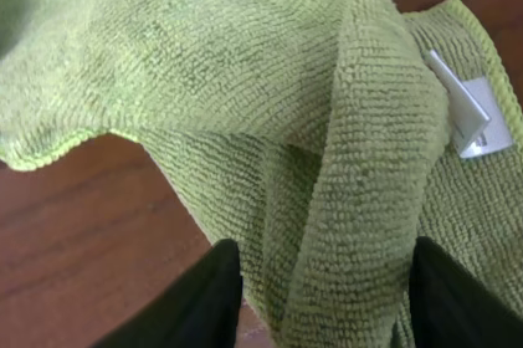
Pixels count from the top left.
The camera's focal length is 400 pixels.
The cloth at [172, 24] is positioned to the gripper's left.
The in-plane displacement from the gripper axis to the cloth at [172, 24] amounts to 4.0 cm to the left and 5.0 cm up.
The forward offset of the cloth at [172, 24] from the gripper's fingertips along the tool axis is 3.9 cm.
